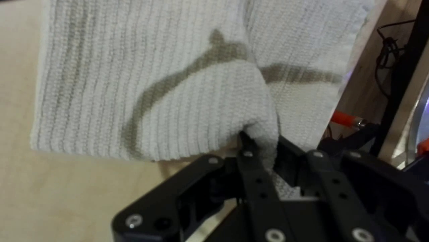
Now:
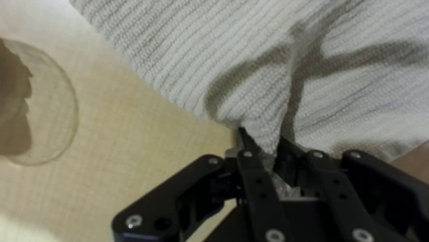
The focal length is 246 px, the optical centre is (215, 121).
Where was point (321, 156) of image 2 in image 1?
on the gripper
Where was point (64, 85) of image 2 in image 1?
out of view
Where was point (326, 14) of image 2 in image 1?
out of view
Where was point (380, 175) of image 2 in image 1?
on the gripper
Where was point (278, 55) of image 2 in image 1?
out of view
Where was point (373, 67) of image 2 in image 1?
out of view
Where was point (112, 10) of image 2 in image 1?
out of view
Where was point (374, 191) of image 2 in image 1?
on the gripper
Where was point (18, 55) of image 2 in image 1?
out of view
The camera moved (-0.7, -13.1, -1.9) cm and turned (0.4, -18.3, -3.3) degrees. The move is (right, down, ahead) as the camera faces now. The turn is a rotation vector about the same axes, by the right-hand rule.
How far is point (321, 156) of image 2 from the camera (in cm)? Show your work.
Same point in image 1: it moves with the camera, so can't triangulate
Depth: about 12.0 cm
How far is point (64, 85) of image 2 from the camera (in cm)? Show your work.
Same point in image 1: out of view, so can't triangulate
Depth: about 17.4 cm
